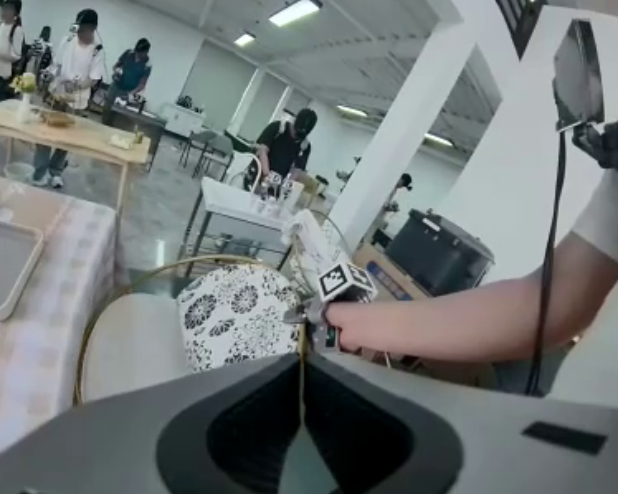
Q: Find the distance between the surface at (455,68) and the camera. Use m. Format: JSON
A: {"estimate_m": 1.38}
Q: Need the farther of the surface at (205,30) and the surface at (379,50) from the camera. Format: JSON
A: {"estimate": "surface at (205,30)"}
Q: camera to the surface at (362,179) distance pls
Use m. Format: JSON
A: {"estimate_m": 1.73}
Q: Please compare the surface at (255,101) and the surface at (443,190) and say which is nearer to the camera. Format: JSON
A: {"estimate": "surface at (443,190)"}
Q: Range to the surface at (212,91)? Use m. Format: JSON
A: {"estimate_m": 5.19}
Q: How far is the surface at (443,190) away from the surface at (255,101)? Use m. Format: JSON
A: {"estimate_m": 4.51}
